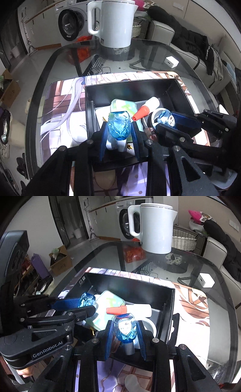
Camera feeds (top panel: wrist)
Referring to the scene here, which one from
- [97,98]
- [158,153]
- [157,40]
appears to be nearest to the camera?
[158,153]

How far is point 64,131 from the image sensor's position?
160 millimetres

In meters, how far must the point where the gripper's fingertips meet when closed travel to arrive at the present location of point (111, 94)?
0.058

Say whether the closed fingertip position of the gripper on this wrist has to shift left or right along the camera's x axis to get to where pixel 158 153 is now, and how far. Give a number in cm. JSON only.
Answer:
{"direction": "right", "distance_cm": 3.1}

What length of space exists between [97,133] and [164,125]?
0.090m

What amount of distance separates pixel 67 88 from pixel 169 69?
355 millimetres

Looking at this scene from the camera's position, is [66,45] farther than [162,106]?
Yes

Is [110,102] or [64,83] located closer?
[110,102]

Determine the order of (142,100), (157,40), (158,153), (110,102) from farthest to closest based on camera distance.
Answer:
1. (157,40)
2. (142,100)
3. (110,102)
4. (158,153)

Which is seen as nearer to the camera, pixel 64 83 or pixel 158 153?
pixel 158 153

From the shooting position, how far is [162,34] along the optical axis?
1.911 feet

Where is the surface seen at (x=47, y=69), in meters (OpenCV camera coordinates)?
(-0.282, -0.119, 0.264)

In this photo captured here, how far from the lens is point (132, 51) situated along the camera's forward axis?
346 mm

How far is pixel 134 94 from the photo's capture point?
17.9cm

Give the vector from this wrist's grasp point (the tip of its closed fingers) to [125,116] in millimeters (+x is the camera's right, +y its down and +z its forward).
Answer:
(8, -14, -10)

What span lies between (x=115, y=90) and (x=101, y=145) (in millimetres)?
100

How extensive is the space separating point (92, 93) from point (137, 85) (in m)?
0.079

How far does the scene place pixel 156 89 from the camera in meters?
0.182

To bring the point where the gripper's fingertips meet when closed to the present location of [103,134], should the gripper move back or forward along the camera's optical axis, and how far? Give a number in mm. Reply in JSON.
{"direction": "back", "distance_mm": 38}

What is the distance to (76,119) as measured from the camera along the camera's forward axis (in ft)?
0.583

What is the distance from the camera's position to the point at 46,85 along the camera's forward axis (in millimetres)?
221

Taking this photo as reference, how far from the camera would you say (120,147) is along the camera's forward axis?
11.5 cm

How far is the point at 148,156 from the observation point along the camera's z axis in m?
0.065

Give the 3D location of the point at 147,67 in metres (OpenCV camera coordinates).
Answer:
(0.095, -0.113, 0.294)

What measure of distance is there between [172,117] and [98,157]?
0.389 feet

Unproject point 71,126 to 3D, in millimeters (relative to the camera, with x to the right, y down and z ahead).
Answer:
(-99, 55, 168)

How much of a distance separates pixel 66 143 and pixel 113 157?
96mm
